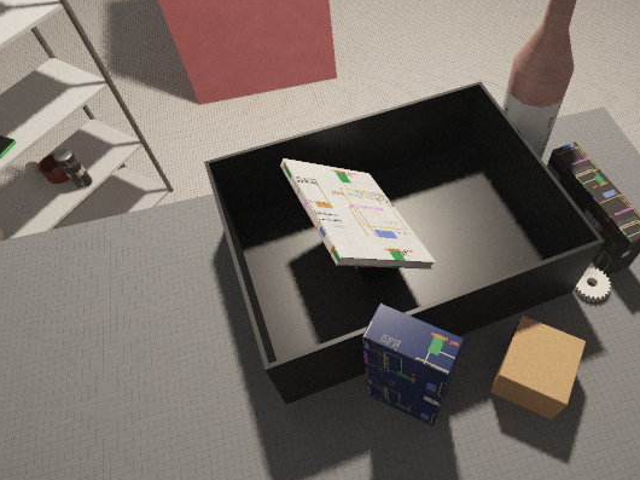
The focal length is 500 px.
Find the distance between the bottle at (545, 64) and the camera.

~588 mm.

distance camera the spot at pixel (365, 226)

~590 mm.

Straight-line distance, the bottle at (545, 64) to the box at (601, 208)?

~194 mm.

